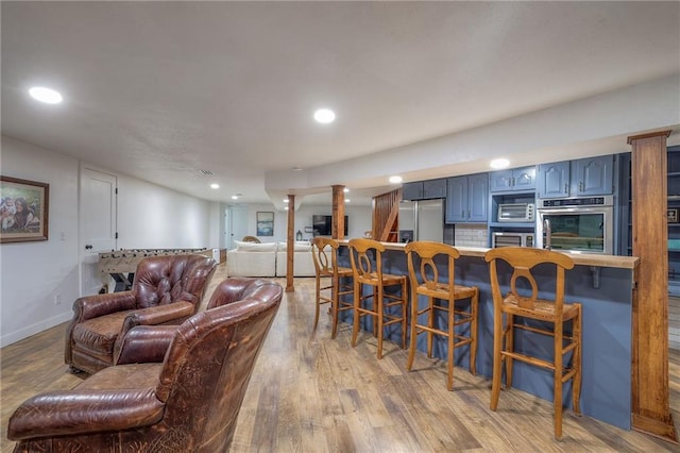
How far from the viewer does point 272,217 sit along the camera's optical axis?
11.1 meters

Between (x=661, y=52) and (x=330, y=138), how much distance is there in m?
2.37

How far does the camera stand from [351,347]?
303cm

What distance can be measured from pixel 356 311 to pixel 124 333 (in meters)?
1.95

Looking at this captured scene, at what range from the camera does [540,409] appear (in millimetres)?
1986

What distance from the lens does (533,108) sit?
2314 millimetres

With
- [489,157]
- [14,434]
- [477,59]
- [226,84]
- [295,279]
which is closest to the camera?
[14,434]

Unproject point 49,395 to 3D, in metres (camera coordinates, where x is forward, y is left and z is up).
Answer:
(1.04, 1.02, -0.59)

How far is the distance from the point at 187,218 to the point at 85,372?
6325 mm

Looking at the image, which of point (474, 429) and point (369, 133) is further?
point (369, 133)

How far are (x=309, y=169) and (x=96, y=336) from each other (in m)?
3.42

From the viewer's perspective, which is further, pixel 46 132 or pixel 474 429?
pixel 46 132

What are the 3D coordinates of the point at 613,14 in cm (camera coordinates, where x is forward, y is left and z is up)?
(127, -118, 92)

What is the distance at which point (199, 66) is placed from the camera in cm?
168

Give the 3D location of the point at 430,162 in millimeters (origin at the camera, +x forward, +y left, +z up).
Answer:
(3150, -971, 687)

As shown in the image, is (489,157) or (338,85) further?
(489,157)

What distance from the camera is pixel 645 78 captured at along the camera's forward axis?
6.00ft

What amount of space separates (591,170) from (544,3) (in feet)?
9.47

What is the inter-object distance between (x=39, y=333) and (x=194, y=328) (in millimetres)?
3835

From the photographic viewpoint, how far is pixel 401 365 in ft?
8.65

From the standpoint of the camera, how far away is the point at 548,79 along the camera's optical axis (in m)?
1.83

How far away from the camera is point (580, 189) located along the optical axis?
11.0 feet

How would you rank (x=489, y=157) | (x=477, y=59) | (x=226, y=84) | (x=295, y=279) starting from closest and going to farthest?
(x=477, y=59), (x=226, y=84), (x=489, y=157), (x=295, y=279)
